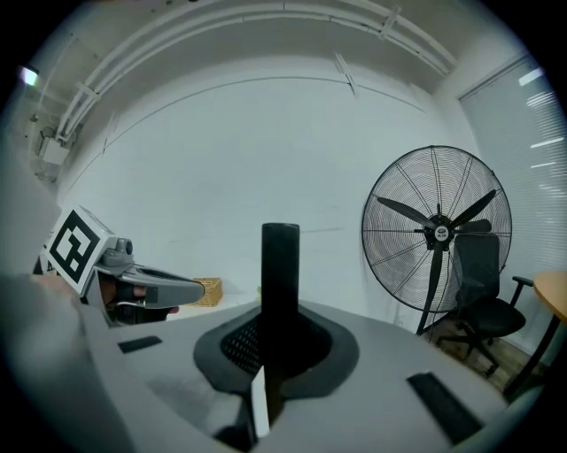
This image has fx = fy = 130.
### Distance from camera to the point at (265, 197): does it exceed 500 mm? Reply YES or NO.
YES.

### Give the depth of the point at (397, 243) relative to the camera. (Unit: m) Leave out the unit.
0.537

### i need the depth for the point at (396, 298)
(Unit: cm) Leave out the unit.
51.9

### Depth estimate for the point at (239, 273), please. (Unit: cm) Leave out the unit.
65.1

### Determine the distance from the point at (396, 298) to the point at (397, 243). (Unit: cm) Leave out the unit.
28.6

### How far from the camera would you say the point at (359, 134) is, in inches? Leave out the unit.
25.1

